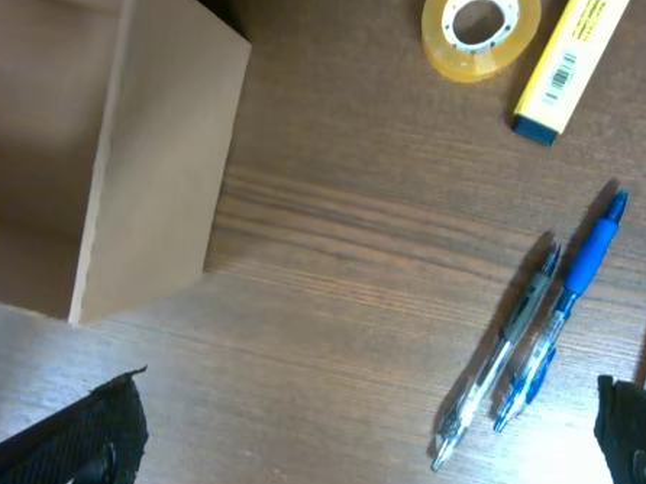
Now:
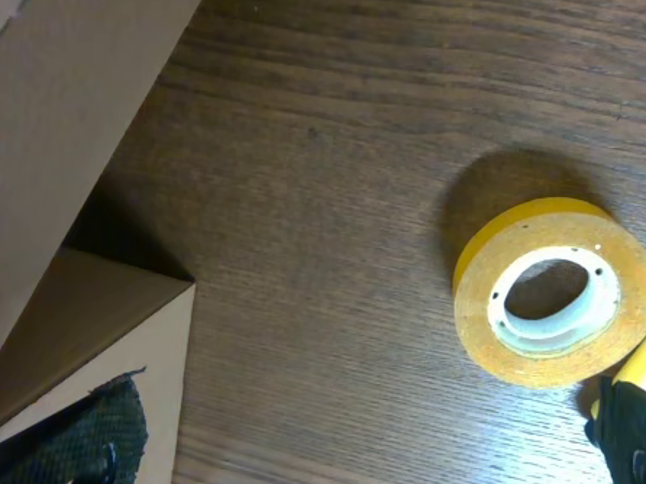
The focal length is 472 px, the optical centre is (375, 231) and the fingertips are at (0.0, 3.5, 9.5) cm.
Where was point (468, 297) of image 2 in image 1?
[430, 28]
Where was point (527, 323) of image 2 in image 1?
[470, 47]
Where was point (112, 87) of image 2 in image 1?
out of view
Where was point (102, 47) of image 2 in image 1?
out of view
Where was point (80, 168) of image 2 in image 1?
out of view
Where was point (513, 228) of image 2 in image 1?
out of view
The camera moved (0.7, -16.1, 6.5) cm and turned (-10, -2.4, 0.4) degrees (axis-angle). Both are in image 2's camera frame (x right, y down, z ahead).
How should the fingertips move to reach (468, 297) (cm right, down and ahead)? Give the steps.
In image 1: (430, 28)
Lens distortion: small
With the camera's turn undone = (430, 28) rotated by (10, 2.4, -0.4) degrees = (455, -81)
Disparity in y = -81 − 297 = -378 px
Pixels from centre = -81 − 231 = -312 px
Depth = (focal length × move down − pixels from centre × move ahead) / disparity = (472 × (-16.1) − (-312) × 6.5) / (-378) = (-7599.2 − (-2028)) / (-378) = -5571.2 / (-378) = 14.7 cm
Right of the camera = (x − centre x) × depth / focal length = (468 − 375) × 14.7 / 472 = 2.9 cm
Down from the camera = (y − centre y) × depth / focal length = (297 − 231) × 14.7 / 472 = 2.1 cm
From the fingertips = (right, down, depth) − fingertips = (2.9, 2.1, 14.7) − (0.0, 3.5, 9.5) = (2.9, -1.4, 5.2) cm
Between the fingers? no
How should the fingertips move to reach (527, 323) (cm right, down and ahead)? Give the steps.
In image 1: (470, 47)
Lens distortion: small
With the camera's turn undone = (470, 47) rotated by (10, 2.4, -0.4) degrees = (499, -59)
Disparity in y = -59 − 323 = -382 px
Pixels from centre = -59 − 231 = -290 px
Depth = (focal length × move down − pixels from centre × move ahead) / disparity = (472 × (-16.1) − (-290) × 6.5) / (-382) = (-7599.2 − (-1885)) / (-382) = -5714.2 / (-382) = 15.0 cm
Right of the camera = (x − centre x) × depth / focal length = (527 − 375) × 15.0 / 472 = 4.8 cm
Down from the camera = (y − centre y) × depth / focal length = (323 − 231) × 15.0 / 472 = 2.9 cm
From the fingertips = (right, down, depth) − fingertips = (4.8, 2.9, 15.0) − (0.0, 3.5, 9.5) = (4.8, -0.6, 5.5) cm
Between the fingers? no
